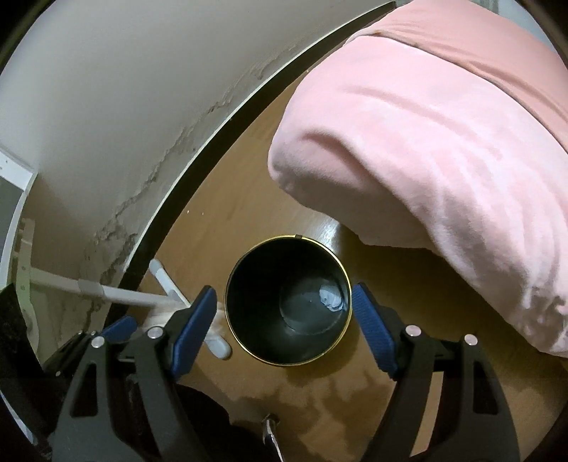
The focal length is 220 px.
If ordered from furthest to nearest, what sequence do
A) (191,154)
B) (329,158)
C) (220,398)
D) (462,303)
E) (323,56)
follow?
(323,56) → (191,154) → (220,398) → (462,303) → (329,158)

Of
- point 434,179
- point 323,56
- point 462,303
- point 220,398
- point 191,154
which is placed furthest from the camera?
point 323,56

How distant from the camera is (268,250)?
18.40 inches

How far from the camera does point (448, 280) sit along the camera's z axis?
1.616 ft

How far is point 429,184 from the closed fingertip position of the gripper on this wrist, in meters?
0.15

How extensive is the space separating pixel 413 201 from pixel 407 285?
46.4 cm

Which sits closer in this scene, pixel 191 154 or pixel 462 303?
pixel 462 303

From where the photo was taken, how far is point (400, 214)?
21.4 centimetres

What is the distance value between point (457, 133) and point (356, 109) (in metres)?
0.13

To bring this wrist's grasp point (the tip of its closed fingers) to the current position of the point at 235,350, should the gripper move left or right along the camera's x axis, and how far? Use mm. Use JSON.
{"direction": "left", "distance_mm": 162}

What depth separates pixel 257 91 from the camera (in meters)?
0.84

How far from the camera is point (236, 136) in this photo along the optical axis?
35.79 inches

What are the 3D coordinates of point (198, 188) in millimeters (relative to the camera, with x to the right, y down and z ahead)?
(-379, -197, 892)

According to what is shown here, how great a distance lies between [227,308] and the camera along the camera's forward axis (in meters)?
0.41

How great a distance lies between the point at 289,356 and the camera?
16.48 inches

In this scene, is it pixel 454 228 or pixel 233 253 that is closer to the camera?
pixel 454 228

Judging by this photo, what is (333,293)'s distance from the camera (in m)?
0.58

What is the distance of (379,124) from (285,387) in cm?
69.9

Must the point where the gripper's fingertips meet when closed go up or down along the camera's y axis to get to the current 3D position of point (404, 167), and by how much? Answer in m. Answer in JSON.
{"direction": "up", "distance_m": 0.097}

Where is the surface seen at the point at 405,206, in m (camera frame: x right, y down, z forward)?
(0.121, -0.027, 0.193)

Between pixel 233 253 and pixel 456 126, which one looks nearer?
pixel 456 126

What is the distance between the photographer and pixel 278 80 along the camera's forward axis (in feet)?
2.92

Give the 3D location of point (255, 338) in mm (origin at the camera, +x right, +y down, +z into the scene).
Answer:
(-65, 236, 451)

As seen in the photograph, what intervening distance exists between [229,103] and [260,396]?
3.673 ft

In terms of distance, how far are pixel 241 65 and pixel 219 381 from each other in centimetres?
123.4

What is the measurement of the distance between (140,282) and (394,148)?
42.80 inches

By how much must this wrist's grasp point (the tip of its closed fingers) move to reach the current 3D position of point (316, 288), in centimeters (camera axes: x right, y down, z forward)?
(8.8, 11.7, 46.8)
